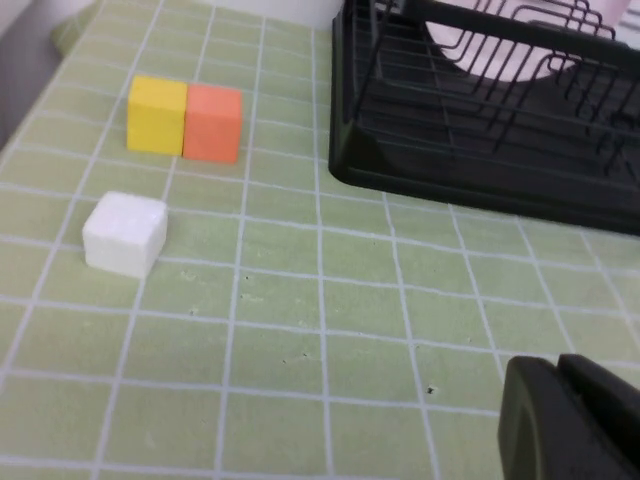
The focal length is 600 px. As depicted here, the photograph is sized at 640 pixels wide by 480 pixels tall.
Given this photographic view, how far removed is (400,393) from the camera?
1.005 ft

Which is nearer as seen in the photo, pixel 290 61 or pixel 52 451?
pixel 52 451

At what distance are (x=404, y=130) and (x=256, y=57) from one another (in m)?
0.18

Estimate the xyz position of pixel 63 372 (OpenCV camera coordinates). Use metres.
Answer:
(-0.117, 0.057, 0.281)

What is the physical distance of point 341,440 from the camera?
28.1 centimetres

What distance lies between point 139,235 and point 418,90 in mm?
199

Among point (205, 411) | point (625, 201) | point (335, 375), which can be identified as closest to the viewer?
point (205, 411)

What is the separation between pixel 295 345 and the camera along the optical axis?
1.038 feet

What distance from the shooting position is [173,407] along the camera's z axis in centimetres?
27.8

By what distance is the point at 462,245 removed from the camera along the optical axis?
40.6cm

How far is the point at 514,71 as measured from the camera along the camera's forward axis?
1.824 feet

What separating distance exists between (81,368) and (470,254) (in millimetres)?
247

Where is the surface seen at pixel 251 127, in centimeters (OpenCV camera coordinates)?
(-5.0, -9.3, 46.5)

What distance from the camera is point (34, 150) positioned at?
0.39m

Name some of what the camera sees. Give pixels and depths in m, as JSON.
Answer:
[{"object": "white cube", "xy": [125, 234], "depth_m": 0.314}]

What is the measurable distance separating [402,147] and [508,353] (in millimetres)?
158

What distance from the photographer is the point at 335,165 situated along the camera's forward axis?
1.424ft

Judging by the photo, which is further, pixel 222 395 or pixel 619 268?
pixel 619 268
